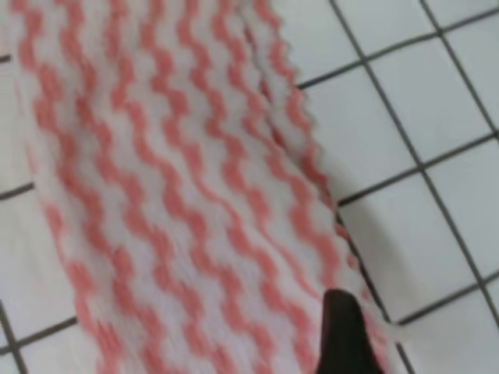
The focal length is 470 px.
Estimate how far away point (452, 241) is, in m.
0.19
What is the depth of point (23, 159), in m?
0.17
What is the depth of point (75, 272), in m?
0.17
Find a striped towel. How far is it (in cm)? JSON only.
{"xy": [180, 195], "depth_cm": 17.6}
